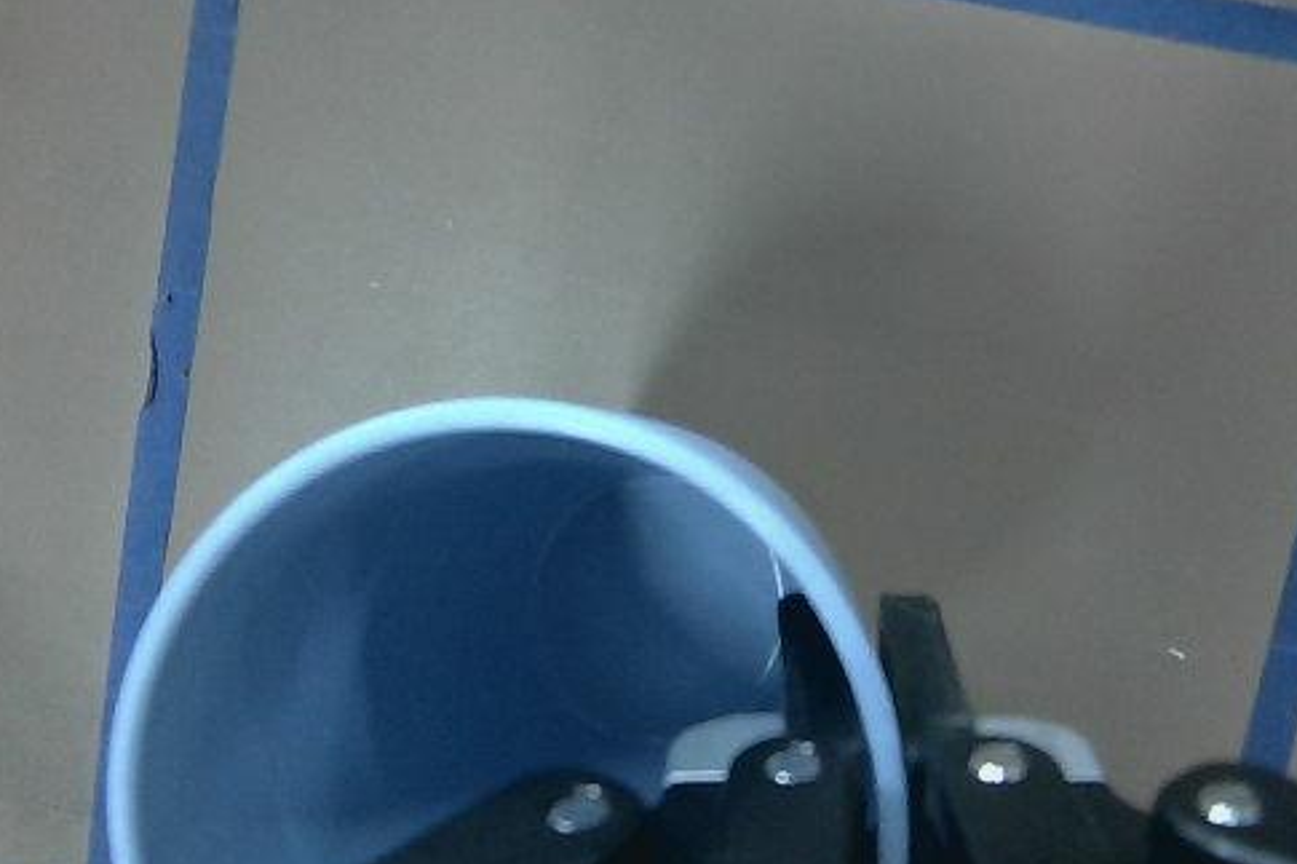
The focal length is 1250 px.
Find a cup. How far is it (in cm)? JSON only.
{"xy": [469, 597], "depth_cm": 21.6}
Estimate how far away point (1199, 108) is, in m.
0.240
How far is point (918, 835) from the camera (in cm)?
12.6
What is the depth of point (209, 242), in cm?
26.1
